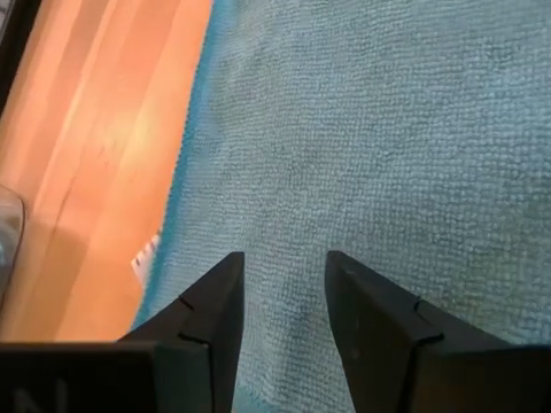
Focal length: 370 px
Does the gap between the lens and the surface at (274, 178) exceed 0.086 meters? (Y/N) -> Y
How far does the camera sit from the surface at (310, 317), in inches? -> The range from the camera to the surface at (310, 317) is 4.9 inches.
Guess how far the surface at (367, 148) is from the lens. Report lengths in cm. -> The depth of the surface at (367, 148) is 12.8 centimeters.
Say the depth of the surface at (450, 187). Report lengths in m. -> Seen from the camera, the surface at (450, 187) lies at a depth of 0.110 meters.
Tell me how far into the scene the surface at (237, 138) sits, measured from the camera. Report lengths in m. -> The surface at (237, 138) lies at roughly 0.163 meters from the camera.
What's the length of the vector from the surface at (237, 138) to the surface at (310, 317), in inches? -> A straight line from the surface at (237, 138) to the surface at (310, 317) would be 3.2 inches long.
